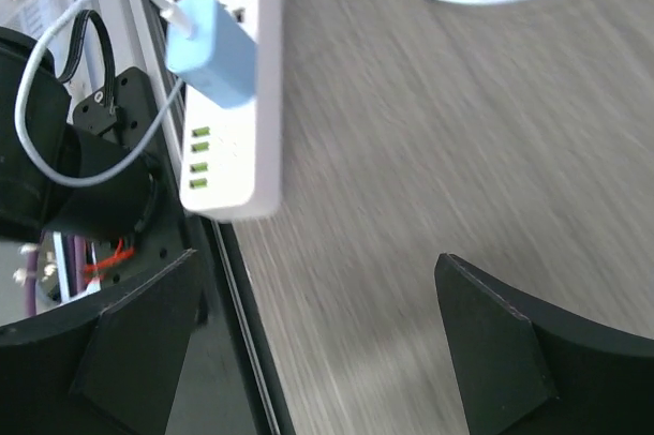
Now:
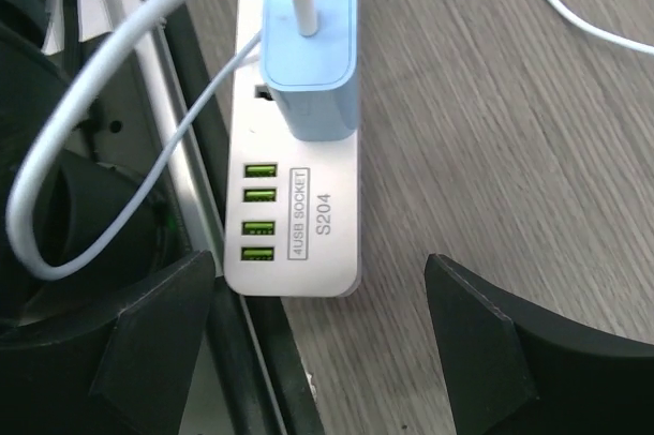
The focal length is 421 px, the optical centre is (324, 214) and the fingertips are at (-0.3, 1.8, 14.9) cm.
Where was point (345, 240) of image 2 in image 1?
[247, 167]
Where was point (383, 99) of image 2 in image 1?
[295, 76]
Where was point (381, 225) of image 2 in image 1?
[295, 166]
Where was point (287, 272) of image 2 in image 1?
[215, 192]
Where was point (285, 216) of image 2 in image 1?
[214, 158]
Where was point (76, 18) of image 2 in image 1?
[111, 61]
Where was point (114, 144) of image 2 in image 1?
[132, 135]
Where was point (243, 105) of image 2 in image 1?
[194, 95]
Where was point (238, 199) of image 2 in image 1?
[188, 152]
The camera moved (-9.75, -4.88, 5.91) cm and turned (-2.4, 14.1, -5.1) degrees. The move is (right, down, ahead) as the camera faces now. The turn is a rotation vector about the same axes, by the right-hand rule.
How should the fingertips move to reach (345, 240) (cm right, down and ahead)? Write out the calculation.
Match in image 1: (247, 167)
Lens distortion: small
With the camera's turn undone = (247, 167) rotated by (2.4, -14.1, 5.1) degrees = (138, 132)
Shift in x = 138 - 345 = -207 px
Pixels from centre = 138 - 324 = -186 px
Depth = (focal length * move right - pixels from centre * move ahead) / shift = (421 * (-9.75) - (-186) * 5.91) / (-207) = (-4104.75 - (-1099.26)) / (-207) = -3005.49 / (-207) = 14.5 cm
Right of the camera = (x - centre x) * depth / focal length = (345 - 324) * 14.5 / 421 = 0.7 cm
Down from the camera = (y - centre y) * depth / focal length = (240 - 214) * 14.5 / 421 = 0.9 cm
From the fingertips = (right, down, depth) - fingertips = (0.7, 0.9, 14.5) - (-0.3, 1.8, 14.9) = (1.0, -0.9, -0.4) cm
Is that point where the fingertips would close? yes
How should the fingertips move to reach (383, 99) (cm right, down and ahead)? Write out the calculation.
Match in image 1: (295, 76)
Lens distortion: small
With the camera's turn undone = (295, 76) rotated by (2.4, -14.1, 5.1) degrees = (200, 42)
Shift in x = 200 - 383 = -183 px
Pixels from centre = 200 - 324 = -124 px
Depth = (focal length * move right - pixels from centre * move ahead) / shift = (421 * (-9.75) - (-124) * 5.91) / (-183) = (-4104.75 - (-732.84)) / (-183) = -3371.91 / (-183) = 18.4 cm
Right of the camera = (x - centre x) * depth / focal length = (383 - 324) * 18.4 / 421 = 2.6 cm
Down from the camera = (y - centre y) * depth / focal length = (99 - 214) * 18.4 / 421 = -5.0 cm
From the fingertips = (right, down, depth) - fingertips = (2.6, -5.0, 18.4) - (-0.3, 1.8, 14.9) = (2.9, -6.8, 3.5) cm
Is that point where the fingertips would close? no
